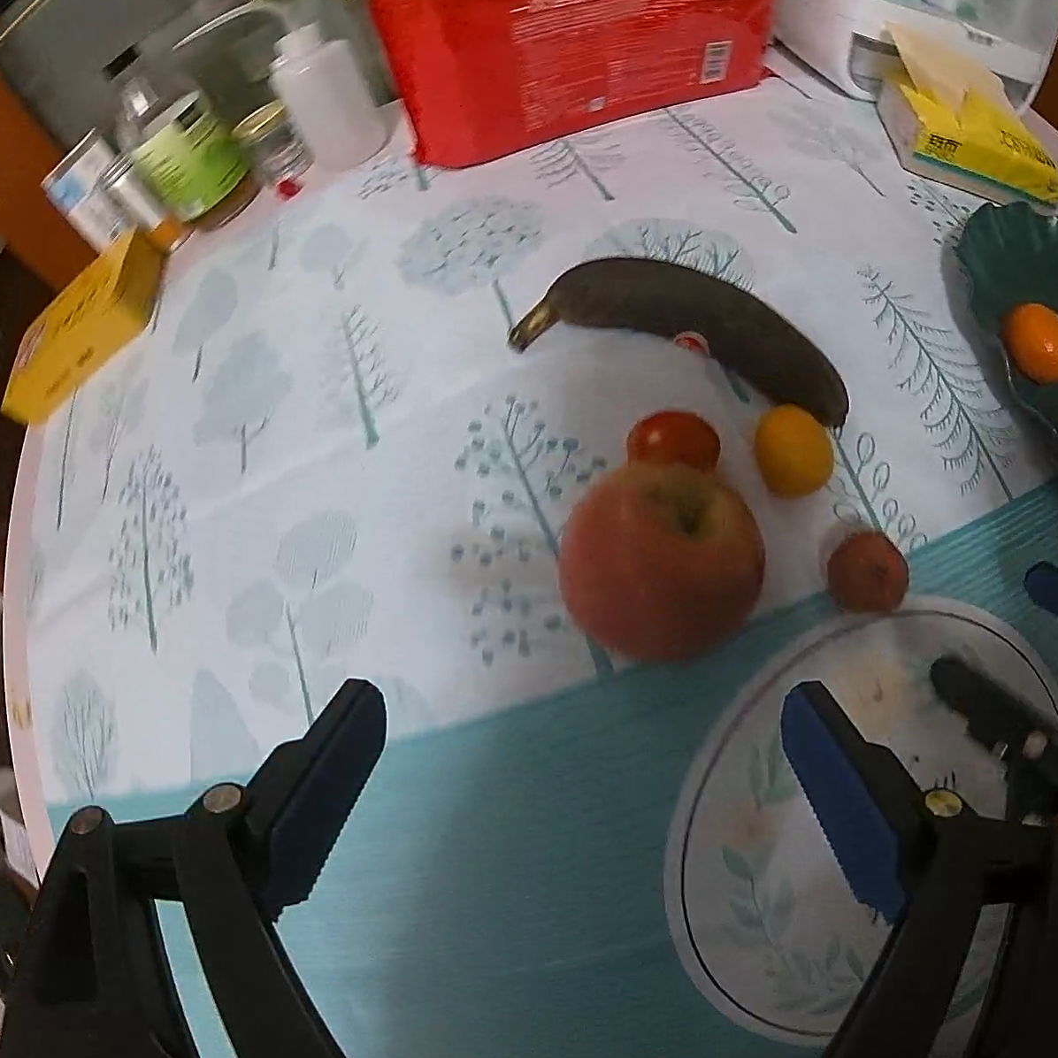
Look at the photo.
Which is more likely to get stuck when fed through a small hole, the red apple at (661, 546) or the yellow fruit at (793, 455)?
the red apple

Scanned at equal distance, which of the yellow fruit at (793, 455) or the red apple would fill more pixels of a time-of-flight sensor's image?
the red apple

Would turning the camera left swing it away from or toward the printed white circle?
away from

